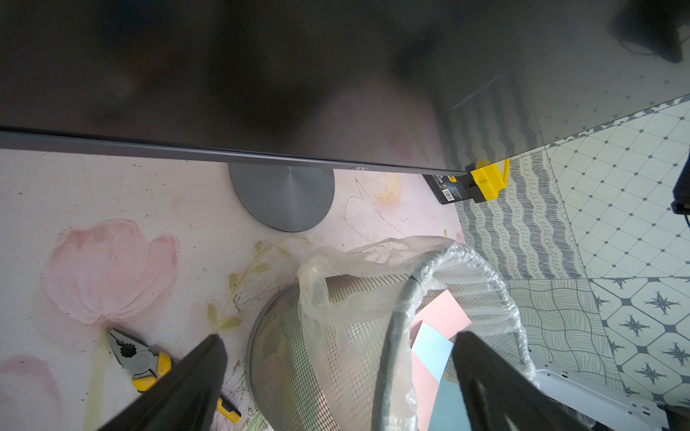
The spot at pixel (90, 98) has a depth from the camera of 11 centimeters.
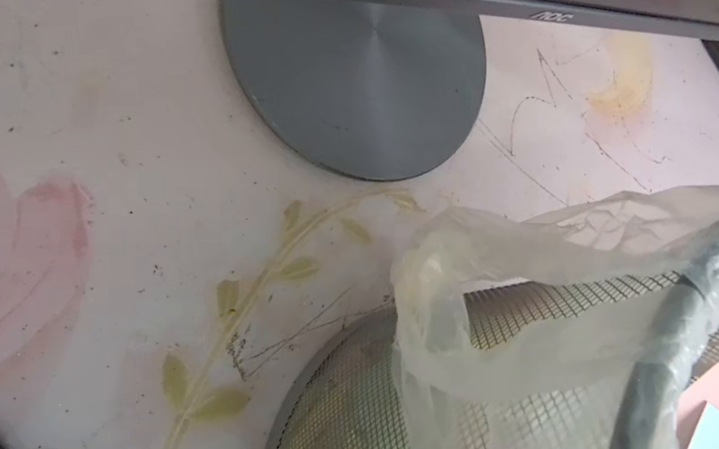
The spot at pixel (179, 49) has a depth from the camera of 37 centimeters.
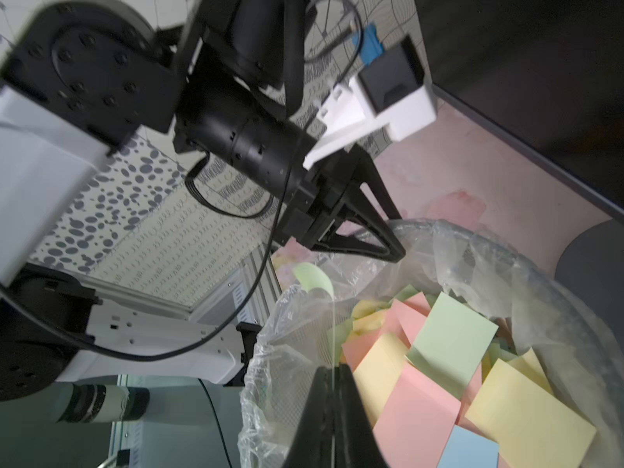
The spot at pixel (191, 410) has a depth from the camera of 62 centimeters.
